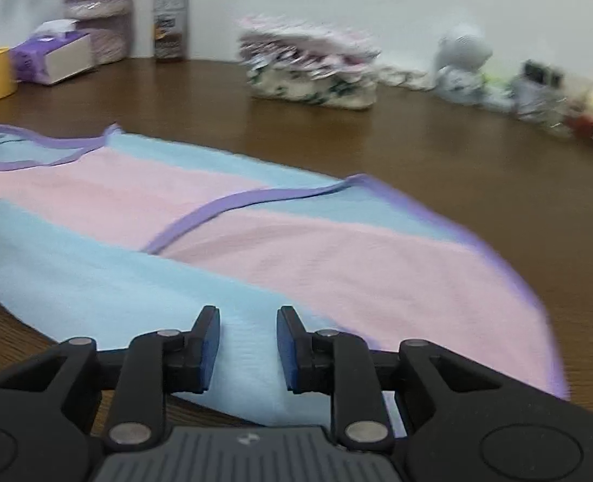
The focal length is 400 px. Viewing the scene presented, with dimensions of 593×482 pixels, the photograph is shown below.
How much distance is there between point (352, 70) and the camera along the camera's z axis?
45.3cm

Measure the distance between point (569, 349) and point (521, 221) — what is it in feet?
0.473

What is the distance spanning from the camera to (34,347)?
17.0 centimetres

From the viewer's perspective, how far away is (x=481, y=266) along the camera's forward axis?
0.256m

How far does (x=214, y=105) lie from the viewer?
1.551 ft

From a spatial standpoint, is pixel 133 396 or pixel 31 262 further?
pixel 31 262

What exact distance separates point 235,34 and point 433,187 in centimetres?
52.8

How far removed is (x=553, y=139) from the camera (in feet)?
1.743

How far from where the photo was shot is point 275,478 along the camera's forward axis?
0.049 metres

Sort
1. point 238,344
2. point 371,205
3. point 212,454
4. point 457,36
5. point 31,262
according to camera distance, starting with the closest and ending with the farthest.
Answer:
point 212,454, point 238,344, point 31,262, point 371,205, point 457,36

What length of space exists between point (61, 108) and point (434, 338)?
19.99 inches

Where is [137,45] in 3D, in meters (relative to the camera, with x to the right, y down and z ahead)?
(-0.316, -0.398, 0.706)

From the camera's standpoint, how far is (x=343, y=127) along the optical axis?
444 mm

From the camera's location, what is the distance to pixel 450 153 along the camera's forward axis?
419mm

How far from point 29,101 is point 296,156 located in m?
0.420

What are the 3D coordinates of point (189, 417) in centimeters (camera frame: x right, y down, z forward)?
(-4.0, 6.9, 14.3)

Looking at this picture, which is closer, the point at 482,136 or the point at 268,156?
the point at 268,156

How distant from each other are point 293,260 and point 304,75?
1.033ft

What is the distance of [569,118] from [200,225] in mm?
626

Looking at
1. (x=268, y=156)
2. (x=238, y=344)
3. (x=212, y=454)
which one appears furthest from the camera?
(x=268, y=156)

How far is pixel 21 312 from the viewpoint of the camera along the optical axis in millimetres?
180

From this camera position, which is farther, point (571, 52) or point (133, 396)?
point (571, 52)

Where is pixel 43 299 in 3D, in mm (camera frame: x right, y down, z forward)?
(-133, 34, 184)
